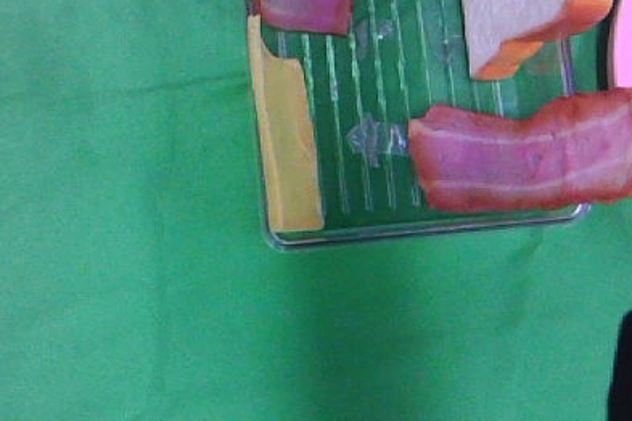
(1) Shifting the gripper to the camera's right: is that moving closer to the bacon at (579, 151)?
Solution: yes
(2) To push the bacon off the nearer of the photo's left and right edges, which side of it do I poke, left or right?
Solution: left
